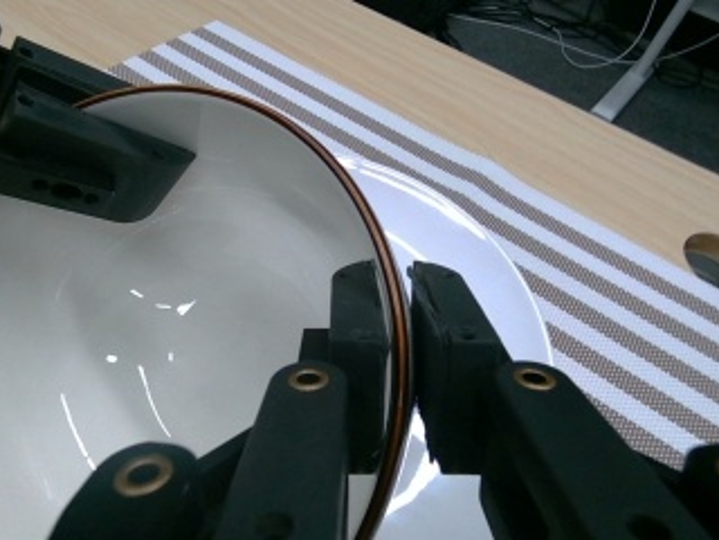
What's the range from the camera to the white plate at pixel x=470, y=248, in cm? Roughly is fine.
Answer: Maybe 23 cm.
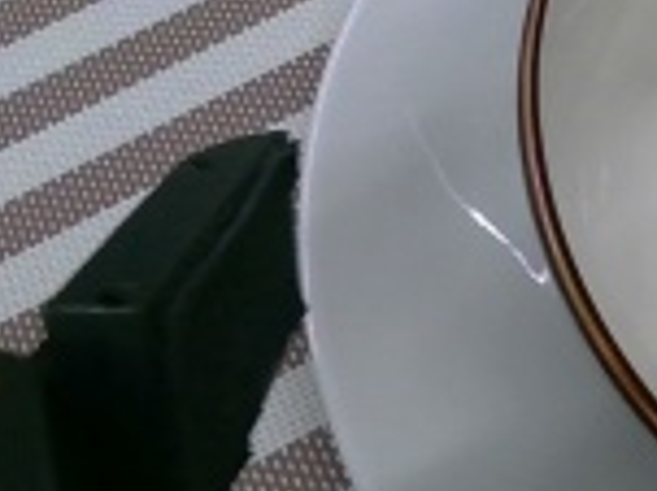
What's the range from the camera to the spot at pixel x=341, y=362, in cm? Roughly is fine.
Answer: Maybe 16 cm.
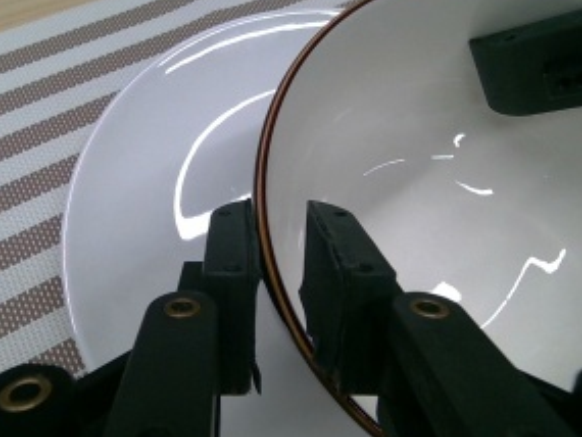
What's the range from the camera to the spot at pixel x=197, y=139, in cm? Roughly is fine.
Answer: Maybe 17 cm.
